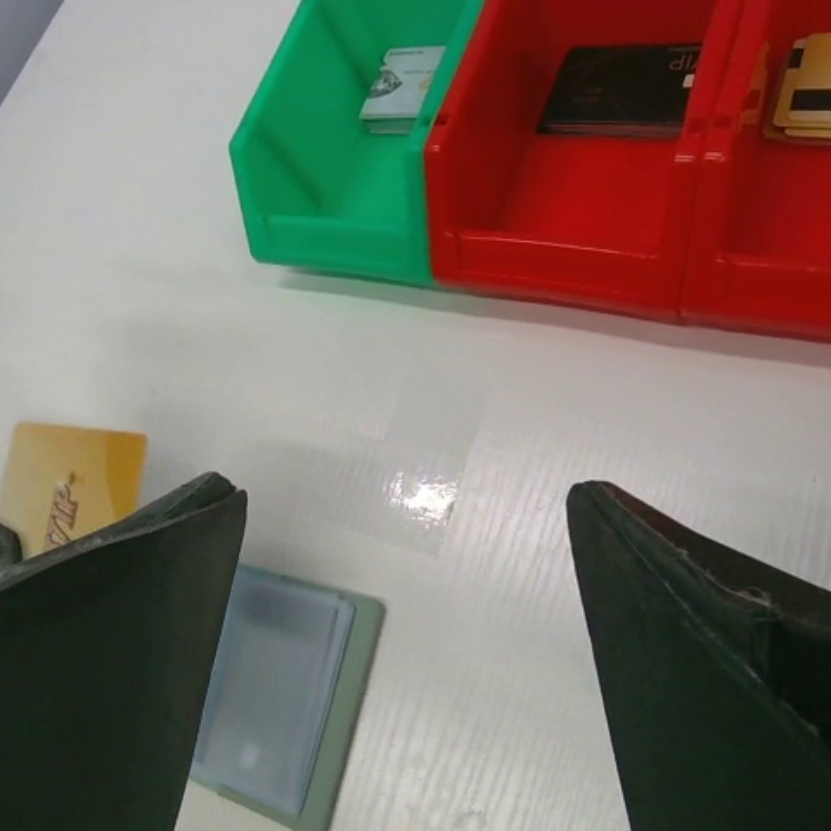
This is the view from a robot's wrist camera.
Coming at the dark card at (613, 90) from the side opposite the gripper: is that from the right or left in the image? right
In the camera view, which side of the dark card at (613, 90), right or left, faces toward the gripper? left
